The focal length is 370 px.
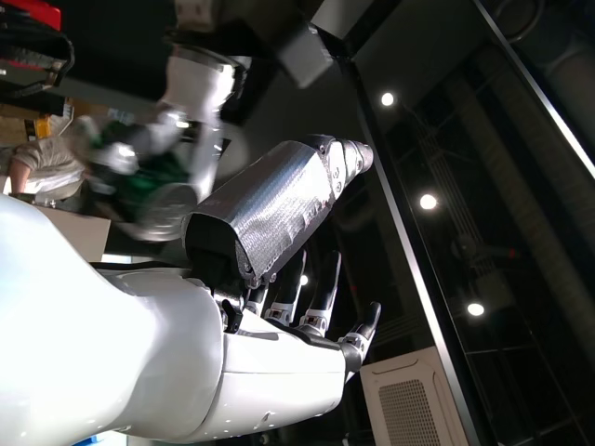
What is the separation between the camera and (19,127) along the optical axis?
11.631 ft

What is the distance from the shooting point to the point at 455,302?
10.827 ft

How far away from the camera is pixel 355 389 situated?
148.49 inches

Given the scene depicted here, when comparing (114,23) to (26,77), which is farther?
(114,23)

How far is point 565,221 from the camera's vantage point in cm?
276.3

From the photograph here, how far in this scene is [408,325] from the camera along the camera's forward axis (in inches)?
142.90

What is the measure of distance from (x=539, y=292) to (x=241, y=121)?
3.180 m

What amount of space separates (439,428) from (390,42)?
324.3cm

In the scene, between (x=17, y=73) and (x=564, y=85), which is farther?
(x=564, y=85)

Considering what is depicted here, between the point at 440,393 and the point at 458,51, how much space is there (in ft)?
9.958

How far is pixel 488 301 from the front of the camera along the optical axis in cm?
309.9

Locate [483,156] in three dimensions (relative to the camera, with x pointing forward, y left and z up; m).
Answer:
(3.277, -1.659, 0.623)

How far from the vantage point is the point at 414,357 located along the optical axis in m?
2.953

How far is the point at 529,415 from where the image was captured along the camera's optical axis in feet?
9.236

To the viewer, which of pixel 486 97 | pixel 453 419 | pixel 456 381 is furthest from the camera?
pixel 486 97

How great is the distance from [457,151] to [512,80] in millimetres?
738

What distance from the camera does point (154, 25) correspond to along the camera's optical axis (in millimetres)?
3000

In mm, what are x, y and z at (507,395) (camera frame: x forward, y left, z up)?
(2934, -1681, -1390)

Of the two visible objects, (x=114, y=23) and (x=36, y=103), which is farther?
(x=36, y=103)

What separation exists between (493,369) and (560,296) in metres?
0.807

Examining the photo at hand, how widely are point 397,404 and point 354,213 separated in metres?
2.107

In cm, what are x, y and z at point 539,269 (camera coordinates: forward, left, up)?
(285.6, -189.3, -35.6)

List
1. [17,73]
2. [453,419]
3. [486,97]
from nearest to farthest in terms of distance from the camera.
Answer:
[17,73], [453,419], [486,97]
